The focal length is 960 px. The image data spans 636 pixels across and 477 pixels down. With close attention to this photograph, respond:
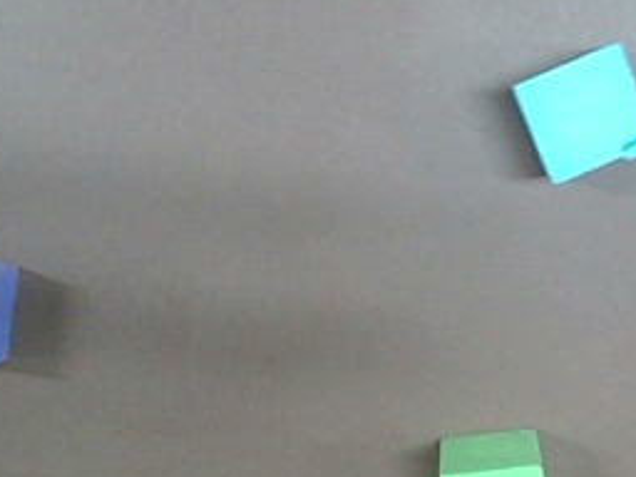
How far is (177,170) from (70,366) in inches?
5.64

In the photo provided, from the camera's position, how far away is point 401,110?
57.8 cm

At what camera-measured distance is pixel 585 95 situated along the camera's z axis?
50.7cm

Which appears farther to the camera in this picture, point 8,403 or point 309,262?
point 8,403

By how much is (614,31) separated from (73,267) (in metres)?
0.362

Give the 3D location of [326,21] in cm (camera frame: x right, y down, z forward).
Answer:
(0.6, -13.0, 57.7)

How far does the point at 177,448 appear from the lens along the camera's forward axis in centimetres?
63.3

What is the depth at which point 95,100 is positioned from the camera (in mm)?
607

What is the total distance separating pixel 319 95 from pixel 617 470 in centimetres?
29.9

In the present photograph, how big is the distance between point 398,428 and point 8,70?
0.324 m

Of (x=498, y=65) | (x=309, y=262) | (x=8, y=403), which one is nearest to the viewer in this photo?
(x=498, y=65)

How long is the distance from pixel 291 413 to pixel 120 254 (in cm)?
14.5

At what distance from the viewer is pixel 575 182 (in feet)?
1.862

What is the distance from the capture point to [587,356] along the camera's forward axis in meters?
0.582

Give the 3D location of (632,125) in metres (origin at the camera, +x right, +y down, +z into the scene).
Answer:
(0.171, -0.062, 0.505)

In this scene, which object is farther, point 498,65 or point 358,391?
point 358,391

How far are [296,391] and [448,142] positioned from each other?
0.182 meters

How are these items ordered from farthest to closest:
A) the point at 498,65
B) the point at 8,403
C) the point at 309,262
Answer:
1. the point at 8,403
2. the point at 309,262
3. the point at 498,65

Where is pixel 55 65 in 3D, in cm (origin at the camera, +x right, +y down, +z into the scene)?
(-15.5, -10.5, 60.7)

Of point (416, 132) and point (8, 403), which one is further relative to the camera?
point (8, 403)

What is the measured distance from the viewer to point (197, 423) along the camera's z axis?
2.062ft

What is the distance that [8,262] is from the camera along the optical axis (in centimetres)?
63.0

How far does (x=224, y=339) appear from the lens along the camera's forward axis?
617 mm
